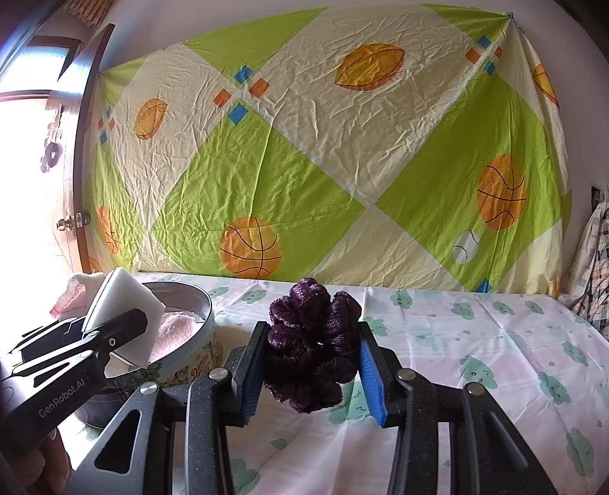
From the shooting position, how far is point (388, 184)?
0.418m

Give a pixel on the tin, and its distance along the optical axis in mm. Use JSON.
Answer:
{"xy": [190, 349], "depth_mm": 196}

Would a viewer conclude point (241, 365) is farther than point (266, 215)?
No

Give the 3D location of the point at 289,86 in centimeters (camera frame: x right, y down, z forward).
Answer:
(-3.3, -32.8, 40.8)

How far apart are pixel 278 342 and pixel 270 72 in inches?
20.46

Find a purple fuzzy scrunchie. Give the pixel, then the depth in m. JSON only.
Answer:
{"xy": [314, 341], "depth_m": 0.102}

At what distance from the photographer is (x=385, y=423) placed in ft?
0.189

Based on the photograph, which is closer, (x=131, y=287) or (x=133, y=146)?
(x=131, y=287)

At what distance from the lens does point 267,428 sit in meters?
0.166

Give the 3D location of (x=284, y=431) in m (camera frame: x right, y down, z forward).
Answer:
(-0.019, 0.157, 0.162)

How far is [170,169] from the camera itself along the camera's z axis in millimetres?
508

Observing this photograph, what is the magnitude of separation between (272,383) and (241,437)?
11.9 centimetres

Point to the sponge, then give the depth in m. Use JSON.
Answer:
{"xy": [124, 309], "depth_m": 0.130}

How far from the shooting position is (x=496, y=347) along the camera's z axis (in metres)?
0.234

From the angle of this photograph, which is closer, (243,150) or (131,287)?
(131,287)

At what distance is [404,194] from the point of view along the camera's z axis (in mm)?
423

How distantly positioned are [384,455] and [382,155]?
441 millimetres

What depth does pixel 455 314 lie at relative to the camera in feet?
1.124

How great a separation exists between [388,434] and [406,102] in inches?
19.82

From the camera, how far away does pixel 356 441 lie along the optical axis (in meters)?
0.147
